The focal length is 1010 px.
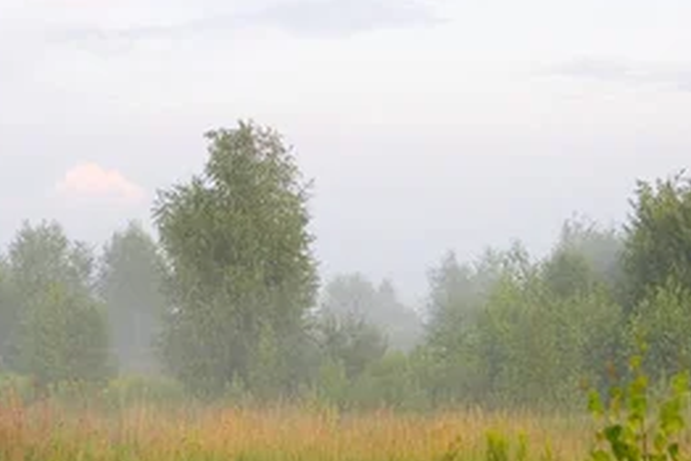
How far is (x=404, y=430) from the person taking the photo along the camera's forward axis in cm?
1509

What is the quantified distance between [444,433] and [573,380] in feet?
33.6

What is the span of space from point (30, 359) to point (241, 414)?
2370 centimetres

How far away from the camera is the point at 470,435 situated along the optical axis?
14803 millimetres

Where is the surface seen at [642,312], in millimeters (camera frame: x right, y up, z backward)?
(7015, -1929, -23726)

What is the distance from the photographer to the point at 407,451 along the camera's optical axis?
12960 millimetres

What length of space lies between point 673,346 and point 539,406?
3.58 m

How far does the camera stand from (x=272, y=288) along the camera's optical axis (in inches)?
1131

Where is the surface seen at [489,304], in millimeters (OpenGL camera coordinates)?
(3930, -1991, -27573)

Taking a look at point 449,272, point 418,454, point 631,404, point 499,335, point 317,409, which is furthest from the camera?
point 449,272

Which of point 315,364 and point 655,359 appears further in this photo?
point 315,364

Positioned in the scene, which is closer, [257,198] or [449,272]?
[257,198]

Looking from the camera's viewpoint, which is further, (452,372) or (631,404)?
(452,372)

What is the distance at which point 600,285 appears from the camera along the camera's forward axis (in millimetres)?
26872

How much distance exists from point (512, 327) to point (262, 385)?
7107 millimetres

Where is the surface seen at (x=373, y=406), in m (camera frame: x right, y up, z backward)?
(0.75, -4.47, -26.44)

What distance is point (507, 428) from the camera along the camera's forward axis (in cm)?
1526

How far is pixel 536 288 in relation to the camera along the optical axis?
27.9 m

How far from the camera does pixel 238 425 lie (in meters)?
16.3

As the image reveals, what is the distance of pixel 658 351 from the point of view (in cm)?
2292

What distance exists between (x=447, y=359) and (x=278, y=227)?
19.5 feet

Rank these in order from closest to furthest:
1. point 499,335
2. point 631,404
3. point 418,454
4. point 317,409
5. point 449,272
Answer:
point 631,404
point 418,454
point 317,409
point 499,335
point 449,272

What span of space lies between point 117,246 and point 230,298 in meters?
42.0
